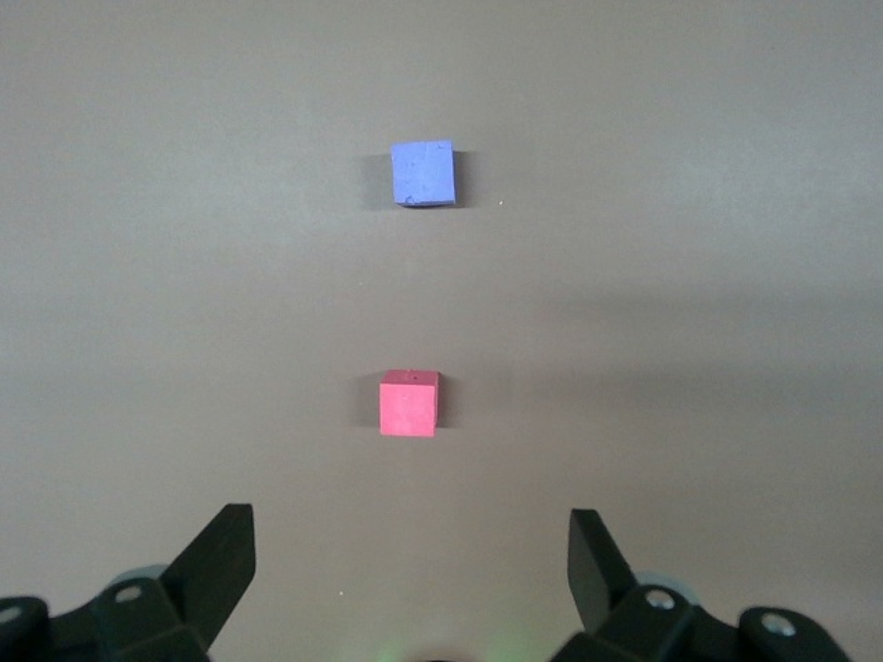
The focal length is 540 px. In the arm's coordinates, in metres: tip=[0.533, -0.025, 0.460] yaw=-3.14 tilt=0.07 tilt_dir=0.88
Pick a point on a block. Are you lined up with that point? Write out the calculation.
Block: pixel (421, 164)
Spot straight below the gripper: (455, 333)
Gap right in the image ≈ -0.029 m
Gap up in the image ≈ 0.180 m
Image right, in the arm's axes = (cos(yaw), sin(yaw)) = (cos(-3.14), sin(-3.14)) = (-1.000, -0.002)
Image up, in the arm's axes = (-sin(yaw), cos(yaw)) = (0.002, -1.000)
Move = gap right × image right + gap up × image up = -0.029 × (-1.000, -0.002) + 0.180 × (0.002, -1.000) = (0.029, -0.180) m
Target = tip + move = (0.533, -0.025) + (0.029, -0.180) = (0.562, -0.205) m
Distance to move = √(0.029² + (-0.180)²) = 0.182 m
Lined up (within 0.02 m)? 0.182 ≥ 0.02, so no
